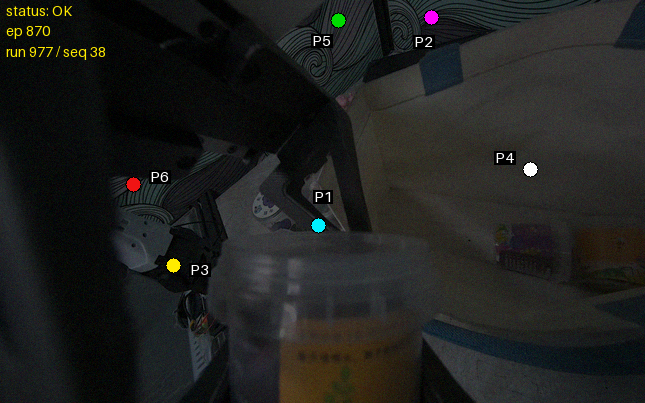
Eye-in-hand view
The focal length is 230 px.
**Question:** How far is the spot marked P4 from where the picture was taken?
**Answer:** 28.2 cm

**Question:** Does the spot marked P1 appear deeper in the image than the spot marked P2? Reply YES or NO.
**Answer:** NO

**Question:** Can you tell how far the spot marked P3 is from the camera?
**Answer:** 37.6 cm

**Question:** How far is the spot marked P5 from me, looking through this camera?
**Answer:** 67.8 cm

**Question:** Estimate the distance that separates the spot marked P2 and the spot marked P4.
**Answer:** 53.1 cm

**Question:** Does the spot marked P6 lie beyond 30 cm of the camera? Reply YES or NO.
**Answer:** YES

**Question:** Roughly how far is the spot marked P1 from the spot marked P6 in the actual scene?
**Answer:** 72.1 cm

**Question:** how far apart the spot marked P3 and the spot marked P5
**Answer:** 73.2 cm

